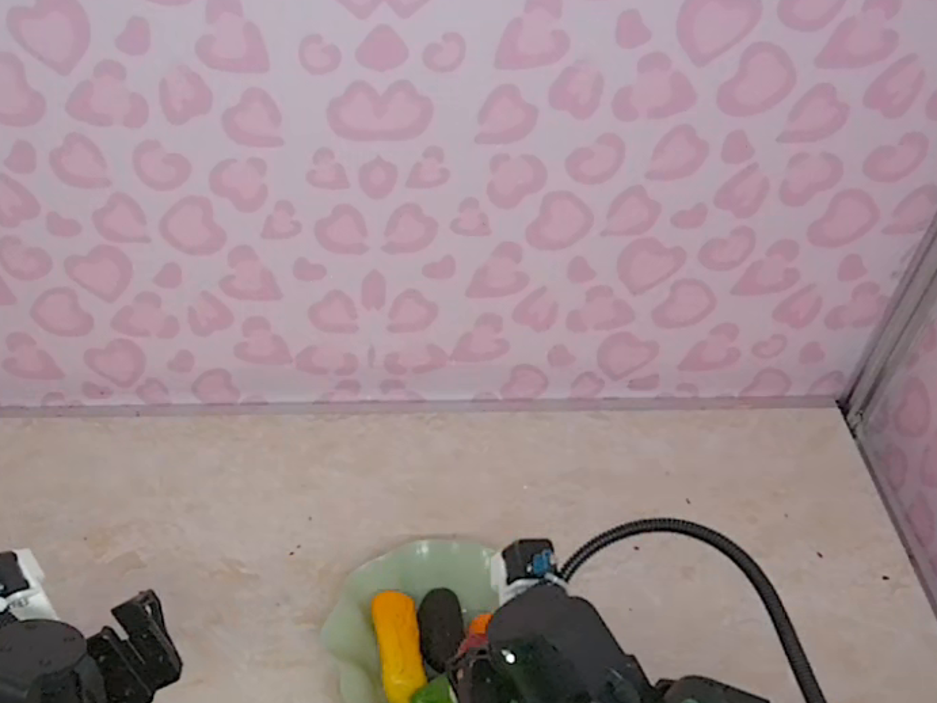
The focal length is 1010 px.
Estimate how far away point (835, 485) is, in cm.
116.8
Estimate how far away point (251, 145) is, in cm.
101.0
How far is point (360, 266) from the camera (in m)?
1.118
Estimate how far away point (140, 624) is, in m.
0.724
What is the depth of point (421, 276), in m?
1.133
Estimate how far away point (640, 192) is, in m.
1.053
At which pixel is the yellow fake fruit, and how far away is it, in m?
(403, 664), 0.959 m
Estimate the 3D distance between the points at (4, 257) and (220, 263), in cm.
23.4
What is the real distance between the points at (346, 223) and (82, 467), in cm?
42.0
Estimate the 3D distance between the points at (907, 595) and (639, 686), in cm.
61.1
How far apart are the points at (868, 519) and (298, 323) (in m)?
0.677
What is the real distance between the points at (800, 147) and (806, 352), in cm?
28.8
